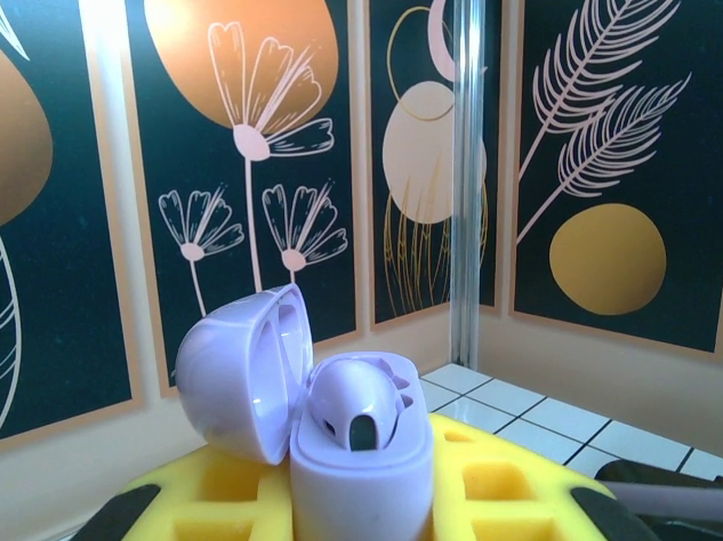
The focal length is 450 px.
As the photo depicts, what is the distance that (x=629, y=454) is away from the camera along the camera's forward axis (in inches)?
22.92

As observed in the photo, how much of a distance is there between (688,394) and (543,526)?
0.764 metres

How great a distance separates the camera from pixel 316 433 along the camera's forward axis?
66mm

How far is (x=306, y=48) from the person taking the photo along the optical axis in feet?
2.047

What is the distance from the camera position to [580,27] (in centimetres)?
69.3

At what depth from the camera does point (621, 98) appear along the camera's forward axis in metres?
0.667

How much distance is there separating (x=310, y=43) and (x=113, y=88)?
0.898 feet

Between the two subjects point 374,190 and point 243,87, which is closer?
point 243,87

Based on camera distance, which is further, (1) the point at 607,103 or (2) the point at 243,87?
(1) the point at 607,103

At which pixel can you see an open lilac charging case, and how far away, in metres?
[361, 481], 0.057 metres

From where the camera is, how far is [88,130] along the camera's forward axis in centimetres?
46.5

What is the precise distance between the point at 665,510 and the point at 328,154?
1.961 ft

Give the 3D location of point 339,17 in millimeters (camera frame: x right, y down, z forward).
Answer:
(-32, -368, 654)

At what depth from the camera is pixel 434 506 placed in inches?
2.40

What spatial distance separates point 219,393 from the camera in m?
0.064

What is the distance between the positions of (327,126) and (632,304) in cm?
54.1

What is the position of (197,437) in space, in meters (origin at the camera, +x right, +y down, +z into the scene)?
(-0.216, 0.219, 0.587)

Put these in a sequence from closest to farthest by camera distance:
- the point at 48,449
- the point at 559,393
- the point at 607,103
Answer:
the point at 48,449 < the point at 607,103 < the point at 559,393
